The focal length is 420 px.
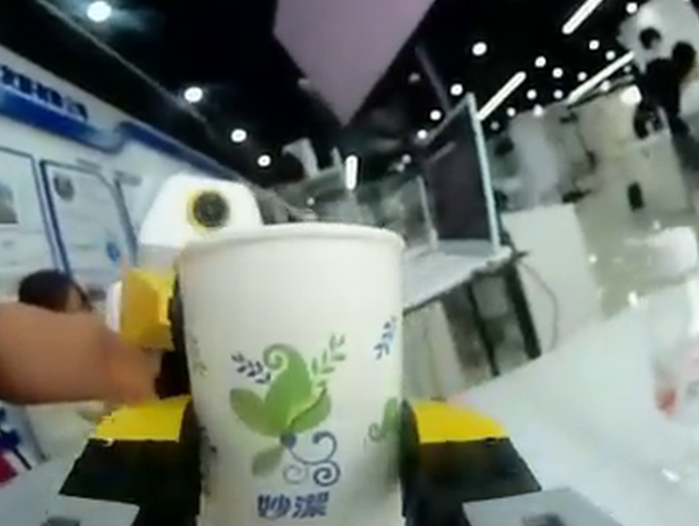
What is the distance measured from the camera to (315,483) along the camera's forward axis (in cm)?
8.7

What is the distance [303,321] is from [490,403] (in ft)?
1.50

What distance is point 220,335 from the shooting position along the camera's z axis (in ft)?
0.30

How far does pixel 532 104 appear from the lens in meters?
4.83

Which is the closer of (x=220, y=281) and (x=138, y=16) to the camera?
(x=220, y=281)

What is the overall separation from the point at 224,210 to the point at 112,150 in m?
2.86

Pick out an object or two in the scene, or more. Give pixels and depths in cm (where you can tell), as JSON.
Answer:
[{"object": "bottle", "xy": [686, 347]}, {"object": "white paper cup", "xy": [287, 327], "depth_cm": 9.0}]

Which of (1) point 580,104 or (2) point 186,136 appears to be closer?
(2) point 186,136

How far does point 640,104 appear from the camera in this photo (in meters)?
4.06

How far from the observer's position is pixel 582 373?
1.434ft

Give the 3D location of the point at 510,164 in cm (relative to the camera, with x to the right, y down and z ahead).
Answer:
(207.1, -119.3, 498.9)

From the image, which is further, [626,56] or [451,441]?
[626,56]

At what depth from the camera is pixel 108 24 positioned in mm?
2236

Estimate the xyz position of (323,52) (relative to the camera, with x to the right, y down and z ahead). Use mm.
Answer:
(-50, -472, 869)

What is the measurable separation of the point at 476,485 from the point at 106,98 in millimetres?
3377

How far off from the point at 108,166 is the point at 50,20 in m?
1.08

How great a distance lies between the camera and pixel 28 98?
5.410 ft

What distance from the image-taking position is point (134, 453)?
73 millimetres
